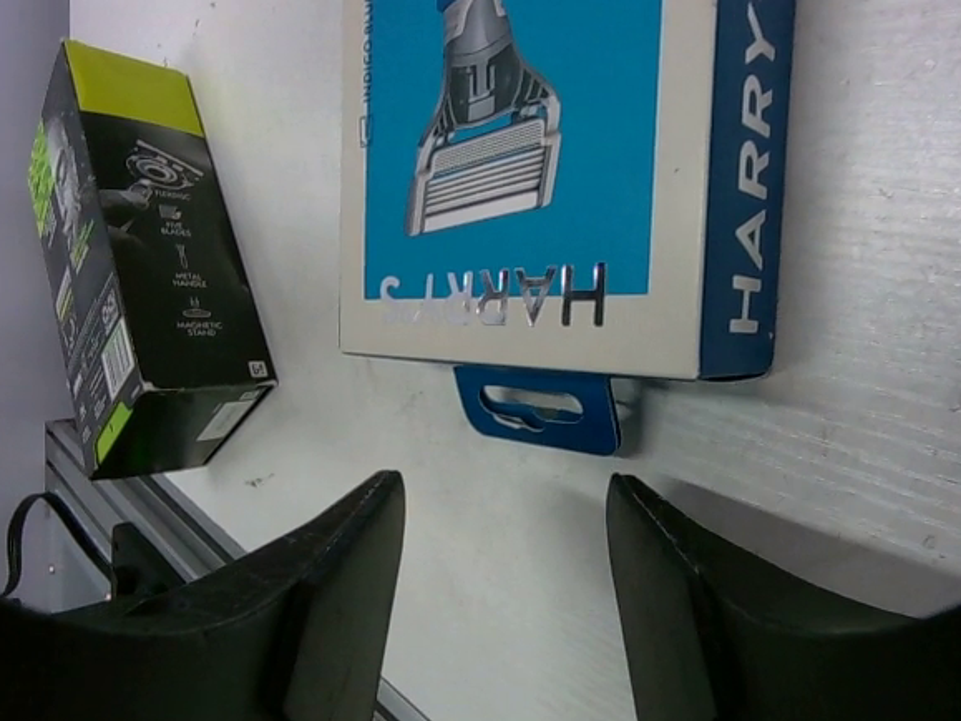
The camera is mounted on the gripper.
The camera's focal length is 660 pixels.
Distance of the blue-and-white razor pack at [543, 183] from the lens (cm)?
It's about 13.6 cm away.
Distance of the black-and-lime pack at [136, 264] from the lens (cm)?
It's about 26.6 cm away.
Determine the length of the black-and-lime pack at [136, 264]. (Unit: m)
About 0.198 m.
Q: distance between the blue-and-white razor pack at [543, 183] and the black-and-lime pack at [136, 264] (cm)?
About 20.6 cm apart.
